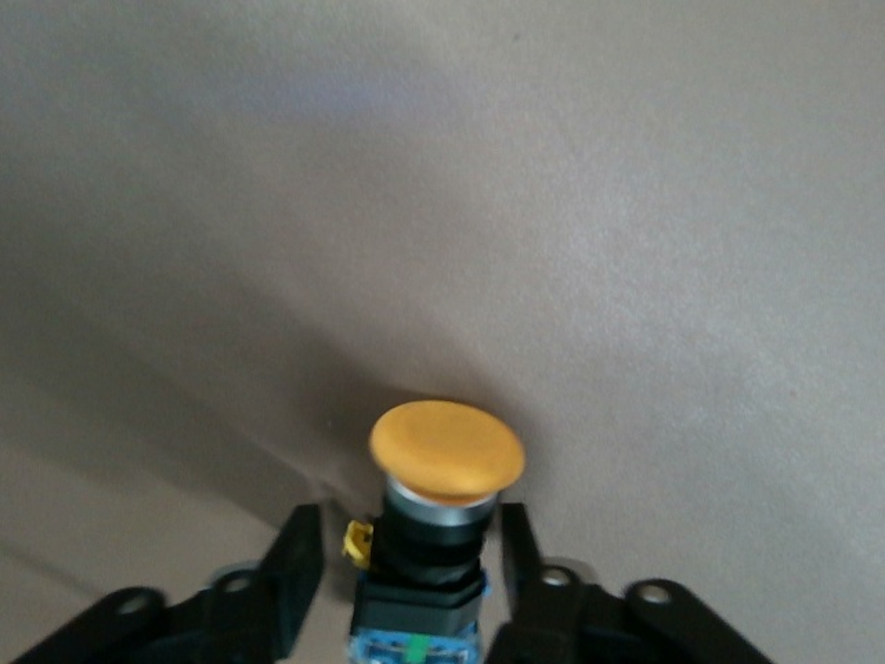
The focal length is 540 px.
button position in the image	(445, 450)
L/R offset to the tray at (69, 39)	can't see any tray
